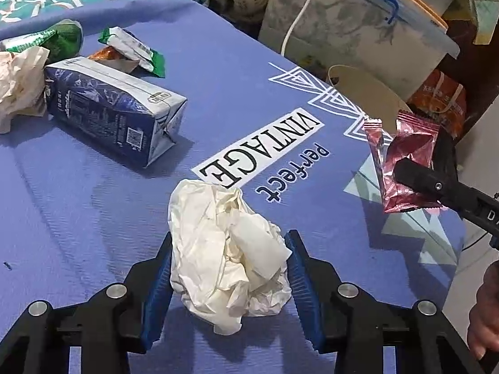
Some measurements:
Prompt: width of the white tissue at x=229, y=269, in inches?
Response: 1.7in

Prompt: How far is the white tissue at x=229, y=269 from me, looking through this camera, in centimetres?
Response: 9.5cm

